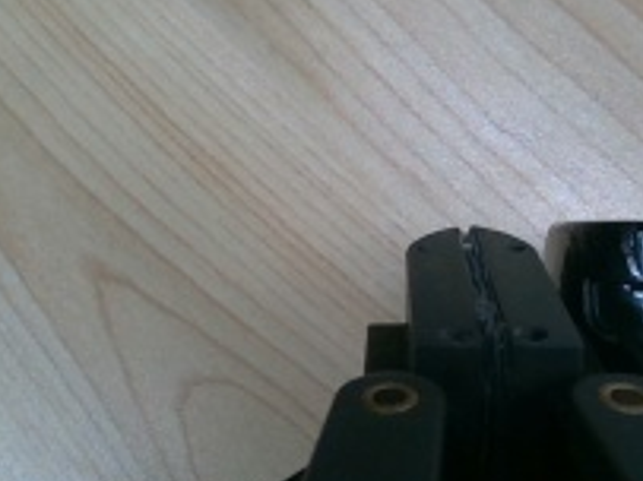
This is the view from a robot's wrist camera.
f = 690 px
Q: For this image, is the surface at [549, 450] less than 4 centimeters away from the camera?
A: Nope
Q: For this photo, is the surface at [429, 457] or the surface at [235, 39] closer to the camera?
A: The surface at [429, 457]
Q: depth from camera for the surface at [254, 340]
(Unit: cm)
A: 13.2 centimeters
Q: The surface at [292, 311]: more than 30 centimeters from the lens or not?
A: Nope
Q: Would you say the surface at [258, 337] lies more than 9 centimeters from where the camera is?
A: Yep
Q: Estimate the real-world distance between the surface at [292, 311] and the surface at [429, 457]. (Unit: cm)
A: 7.2 centimeters
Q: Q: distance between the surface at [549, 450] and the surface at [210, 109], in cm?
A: 9.7 centimeters
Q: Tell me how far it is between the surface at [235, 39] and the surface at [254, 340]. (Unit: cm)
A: 6.1 centimeters
